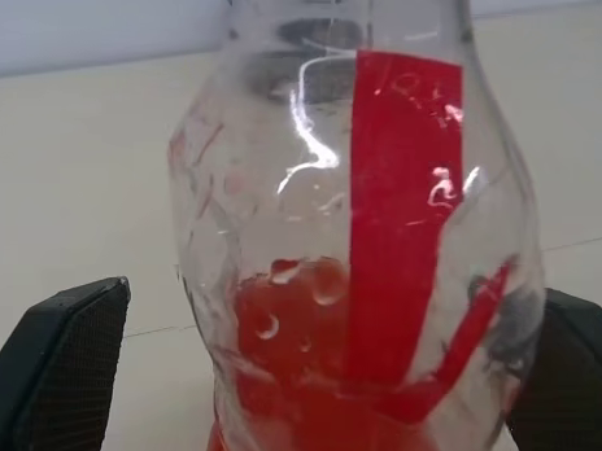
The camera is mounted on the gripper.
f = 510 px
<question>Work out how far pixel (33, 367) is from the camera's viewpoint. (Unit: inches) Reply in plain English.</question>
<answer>Relative to the camera, pixel (33, 367) sits at a depth of 2.4 inches.</answer>
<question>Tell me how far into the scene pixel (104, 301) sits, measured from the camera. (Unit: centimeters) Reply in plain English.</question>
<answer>In this image, the depth of pixel (104, 301) is roughly 8.6 centimeters.</answer>
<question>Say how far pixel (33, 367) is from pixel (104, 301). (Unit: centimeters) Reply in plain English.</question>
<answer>Going straight from pixel (33, 367) to pixel (104, 301) covers 2.5 centimeters.</answer>
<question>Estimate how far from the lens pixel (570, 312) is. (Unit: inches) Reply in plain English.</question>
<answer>The estimated depth of pixel (570, 312) from the camera is 3.1 inches.</answer>
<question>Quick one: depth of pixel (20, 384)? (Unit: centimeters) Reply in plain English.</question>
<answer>Relative to the camera, pixel (20, 384) sits at a depth of 5.9 centimeters.</answer>
